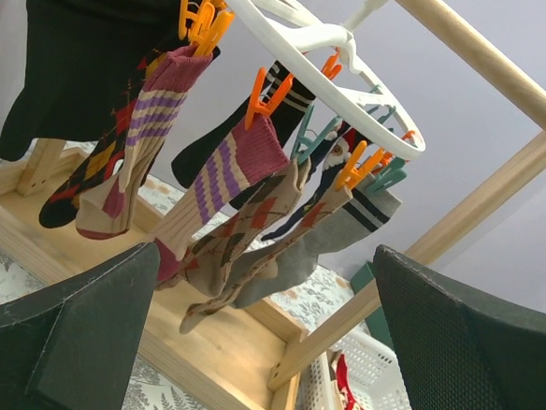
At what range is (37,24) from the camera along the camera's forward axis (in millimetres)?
310

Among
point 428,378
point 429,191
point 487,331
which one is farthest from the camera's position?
point 429,191

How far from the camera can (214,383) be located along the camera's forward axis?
49.7 cm

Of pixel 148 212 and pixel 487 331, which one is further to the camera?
pixel 148 212

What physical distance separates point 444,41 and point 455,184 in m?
0.69

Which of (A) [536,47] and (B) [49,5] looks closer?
(B) [49,5]

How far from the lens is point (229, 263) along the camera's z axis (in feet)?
1.33

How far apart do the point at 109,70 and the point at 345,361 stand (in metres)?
0.65

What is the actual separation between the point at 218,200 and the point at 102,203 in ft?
0.50

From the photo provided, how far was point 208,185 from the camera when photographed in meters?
0.34

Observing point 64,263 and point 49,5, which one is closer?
point 49,5

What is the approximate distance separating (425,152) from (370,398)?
0.60m

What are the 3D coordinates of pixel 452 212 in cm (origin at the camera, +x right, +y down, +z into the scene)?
(23.1, 1.0, 47.5)

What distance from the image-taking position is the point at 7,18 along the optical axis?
48.5cm

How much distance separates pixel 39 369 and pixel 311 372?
2.001ft

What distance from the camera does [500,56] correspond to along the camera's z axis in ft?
1.29

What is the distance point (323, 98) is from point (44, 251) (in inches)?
16.46

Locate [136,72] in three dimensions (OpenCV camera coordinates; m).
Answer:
(-0.126, -0.123, 0.337)

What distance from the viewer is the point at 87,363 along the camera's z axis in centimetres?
9.3

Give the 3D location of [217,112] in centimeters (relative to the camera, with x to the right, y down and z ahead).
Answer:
(-12.5, -20.7, 82.5)

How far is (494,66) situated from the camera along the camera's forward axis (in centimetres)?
39.6

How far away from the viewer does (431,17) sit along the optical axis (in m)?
0.39

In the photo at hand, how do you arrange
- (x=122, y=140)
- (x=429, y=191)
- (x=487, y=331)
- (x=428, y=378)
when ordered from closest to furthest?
(x=487, y=331) < (x=428, y=378) < (x=122, y=140) < (x=429, y=191)
